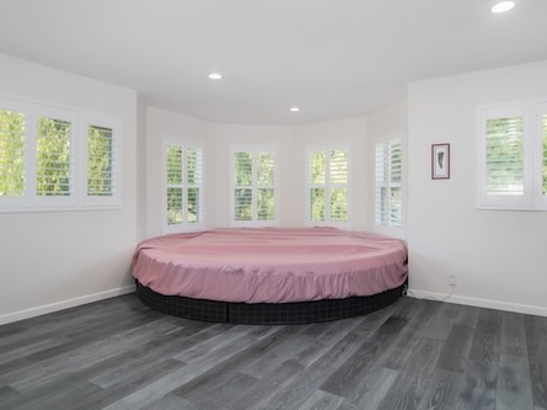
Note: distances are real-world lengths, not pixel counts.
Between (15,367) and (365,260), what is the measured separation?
2.93 m

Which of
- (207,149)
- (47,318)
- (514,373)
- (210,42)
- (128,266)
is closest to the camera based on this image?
(514,373)

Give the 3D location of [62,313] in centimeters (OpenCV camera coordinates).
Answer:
(-208, 106, 343)

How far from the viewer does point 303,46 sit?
283cm

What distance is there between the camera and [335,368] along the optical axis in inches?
93.3

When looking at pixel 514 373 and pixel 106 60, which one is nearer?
pixel 514 373

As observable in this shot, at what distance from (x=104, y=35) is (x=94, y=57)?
53 centimetres

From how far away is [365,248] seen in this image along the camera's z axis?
3.93 meters

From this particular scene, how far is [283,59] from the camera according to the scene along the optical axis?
123 inches

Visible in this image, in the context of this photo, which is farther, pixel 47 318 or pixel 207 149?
pixel 207 149

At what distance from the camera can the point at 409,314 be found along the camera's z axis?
340 cm

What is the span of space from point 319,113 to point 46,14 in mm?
3661

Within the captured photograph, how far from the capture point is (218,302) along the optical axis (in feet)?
10.7

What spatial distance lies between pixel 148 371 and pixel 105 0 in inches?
96.7

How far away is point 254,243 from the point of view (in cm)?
435

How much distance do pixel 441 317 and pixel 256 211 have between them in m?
3.53

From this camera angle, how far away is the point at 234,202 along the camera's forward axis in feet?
19.8

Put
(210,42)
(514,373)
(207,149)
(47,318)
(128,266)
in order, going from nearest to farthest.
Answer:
(514,373)
(210,42)
(47,318)
(128,266)
(207,149)

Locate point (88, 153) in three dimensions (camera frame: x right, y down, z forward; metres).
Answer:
(-2.01, -0.57, 3.72)

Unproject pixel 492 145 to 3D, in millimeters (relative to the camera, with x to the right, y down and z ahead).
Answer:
(2242, -611, 3459)

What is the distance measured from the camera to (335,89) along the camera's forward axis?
3.98 meters

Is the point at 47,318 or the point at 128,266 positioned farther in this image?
the point at 128,266

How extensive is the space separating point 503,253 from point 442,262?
1.88 feet
